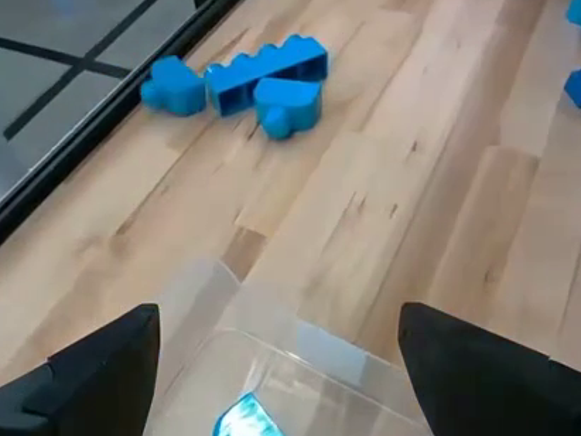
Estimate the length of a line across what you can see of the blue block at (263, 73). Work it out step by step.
True span ≈ 13.1 cm
Edges: (208, 94), (326, 50)
Apparent span = √((326 - 208)² + (94 - 50)²) = 126 px
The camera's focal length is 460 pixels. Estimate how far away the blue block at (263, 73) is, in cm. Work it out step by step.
Distance from the camera = focal length × true span / apparent span = 460 × 13.1 / 126 = 47.8 cm
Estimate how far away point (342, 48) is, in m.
0.526
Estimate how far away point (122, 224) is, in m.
0.423
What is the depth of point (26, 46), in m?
2.284
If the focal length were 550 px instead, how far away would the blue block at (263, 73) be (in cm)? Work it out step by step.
Distance from the camera = focal length × true span / apparent span = 550 × 13.1 / 126 = 57.2 cm
